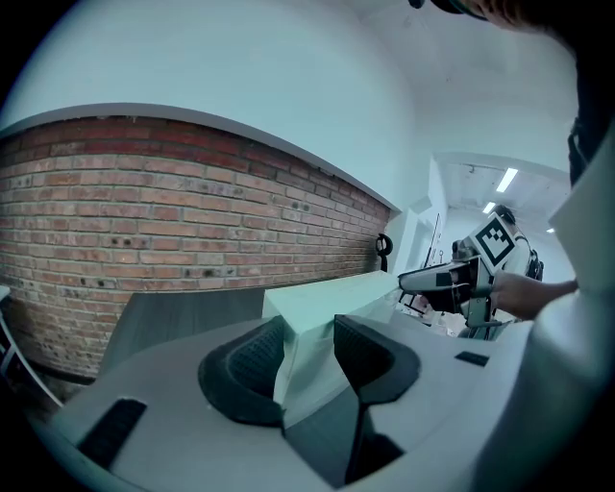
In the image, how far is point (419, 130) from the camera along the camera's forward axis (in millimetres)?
1142

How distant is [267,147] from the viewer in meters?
0.567

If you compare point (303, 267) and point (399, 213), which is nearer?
point (303, 267)

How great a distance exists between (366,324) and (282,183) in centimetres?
69.2

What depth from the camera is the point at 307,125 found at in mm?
507

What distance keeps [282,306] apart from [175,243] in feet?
1.969

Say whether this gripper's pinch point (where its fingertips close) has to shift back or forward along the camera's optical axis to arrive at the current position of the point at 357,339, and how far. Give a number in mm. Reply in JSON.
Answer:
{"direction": "back", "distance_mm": 29}

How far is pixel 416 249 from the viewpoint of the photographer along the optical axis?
2.051 metres

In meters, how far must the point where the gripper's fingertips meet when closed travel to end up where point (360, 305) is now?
0.048

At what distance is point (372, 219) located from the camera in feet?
4.002

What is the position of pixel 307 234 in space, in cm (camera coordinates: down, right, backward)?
(-5.9, -0.3, -83.4)

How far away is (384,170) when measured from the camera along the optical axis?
3.050 feet

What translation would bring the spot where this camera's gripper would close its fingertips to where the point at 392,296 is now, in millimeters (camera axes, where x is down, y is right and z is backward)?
(17, 106, -65)

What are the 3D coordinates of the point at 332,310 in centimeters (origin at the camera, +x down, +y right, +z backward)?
(5.7, 2.0, -11.8)

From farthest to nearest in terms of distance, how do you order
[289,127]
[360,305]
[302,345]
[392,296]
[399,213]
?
1. [399,213]
2. [289,127]
3. [392,296]
4. [360,305]
5. [302,345]

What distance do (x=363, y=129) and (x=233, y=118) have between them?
0.730 m

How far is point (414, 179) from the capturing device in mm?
1212

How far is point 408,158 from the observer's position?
1.161 metres

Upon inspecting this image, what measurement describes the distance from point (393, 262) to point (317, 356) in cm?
153.4

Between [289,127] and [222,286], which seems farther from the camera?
[222,286]

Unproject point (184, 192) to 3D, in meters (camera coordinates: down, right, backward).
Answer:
(-0.197, -0.463, -0.430)

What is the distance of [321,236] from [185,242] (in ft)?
2.330

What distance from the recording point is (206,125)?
0.366 m

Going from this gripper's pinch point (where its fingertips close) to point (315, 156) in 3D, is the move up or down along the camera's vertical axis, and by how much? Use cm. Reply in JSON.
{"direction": "up", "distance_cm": 44.5}

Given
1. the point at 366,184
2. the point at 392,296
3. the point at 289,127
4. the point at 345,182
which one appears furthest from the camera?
the point at 345,182

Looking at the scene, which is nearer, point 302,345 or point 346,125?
point 302,345

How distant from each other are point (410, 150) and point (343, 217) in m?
1.163
